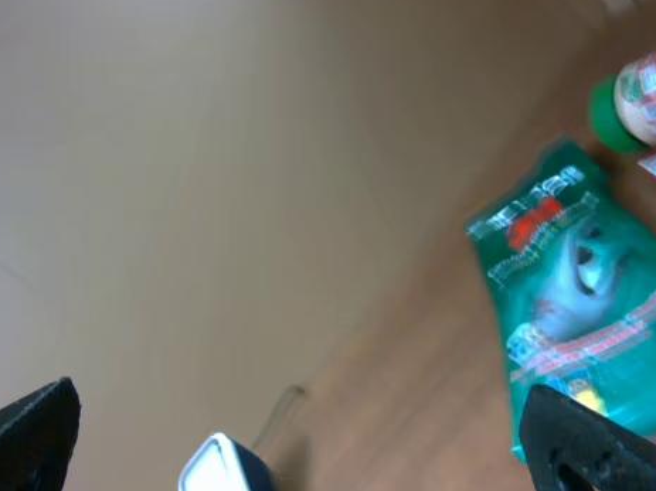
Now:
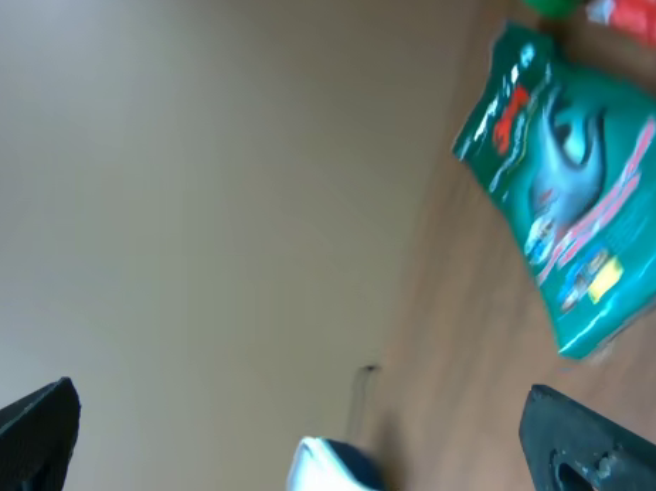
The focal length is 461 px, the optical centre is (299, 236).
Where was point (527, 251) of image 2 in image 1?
[509, 345]
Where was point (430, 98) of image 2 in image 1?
[458, 168]
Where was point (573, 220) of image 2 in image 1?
[565, 337]
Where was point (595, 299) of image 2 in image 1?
hidden
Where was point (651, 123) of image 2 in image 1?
out of view
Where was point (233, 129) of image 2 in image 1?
[271, 116]
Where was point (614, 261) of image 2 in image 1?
[596, 389]
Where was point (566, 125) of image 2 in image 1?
[588, 250]
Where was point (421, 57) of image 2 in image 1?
[466, 129]
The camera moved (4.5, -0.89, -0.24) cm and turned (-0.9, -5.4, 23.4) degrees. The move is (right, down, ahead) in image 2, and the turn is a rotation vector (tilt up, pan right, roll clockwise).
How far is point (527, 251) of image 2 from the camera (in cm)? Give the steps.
In image 1: (509, 345)
Lens distortion: small
With the camera's turn undone = (509, 345) rotated by (0.9, 5.4, -23.4) degrees = (589, 237)
Shift in x = 589 - 527 = 62 px
Pixels from centre = 589 - 299 = 290 px
Depth = (focal length * move right - pixels from centre * move ahead) / shift = (461 * 4.5 - 290 * (-0.24)) / 62 = (2074.5 - (-69.6)) / 62 = 2144.1 / 62 = 34.6 cm
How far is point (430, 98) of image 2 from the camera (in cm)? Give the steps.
In image 1: (458, 168)
Lens distortion: small
With the camera's turn undone = (458, 168) rotated by (0.9, 5.4, -23.4) degrees = (464, 90)
Shift in x = 464 - 430 = 34 px
Pixels from centre = 464 - 299 = 165 px
Depth = (focal length * move right - pixels from centre * move ahead) / shift = (461 * 4.5 - 165 * (-0.24)) / 34 = (2074.5 - (-39.6)) / 34 = 2114.1 / 34 = 62.2 cm
